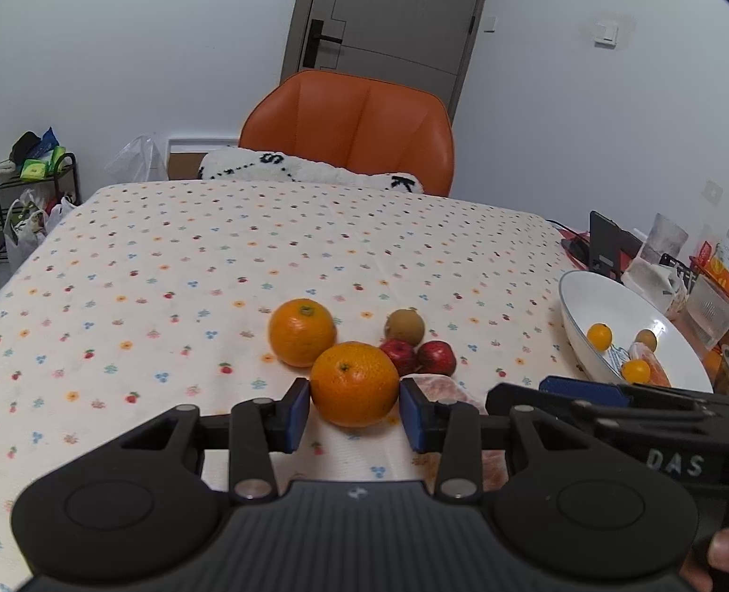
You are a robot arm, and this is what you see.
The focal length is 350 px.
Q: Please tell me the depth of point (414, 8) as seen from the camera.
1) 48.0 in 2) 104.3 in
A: 1
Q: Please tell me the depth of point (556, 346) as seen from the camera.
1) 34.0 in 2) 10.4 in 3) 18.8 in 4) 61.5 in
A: 2
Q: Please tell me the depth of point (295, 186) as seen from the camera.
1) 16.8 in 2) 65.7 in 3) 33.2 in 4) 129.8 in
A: 1
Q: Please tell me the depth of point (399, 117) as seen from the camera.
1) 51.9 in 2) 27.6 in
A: 2
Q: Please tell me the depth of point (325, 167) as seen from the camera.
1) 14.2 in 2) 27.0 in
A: 2
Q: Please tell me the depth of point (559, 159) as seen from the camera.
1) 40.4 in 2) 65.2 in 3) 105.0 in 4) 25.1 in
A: 1
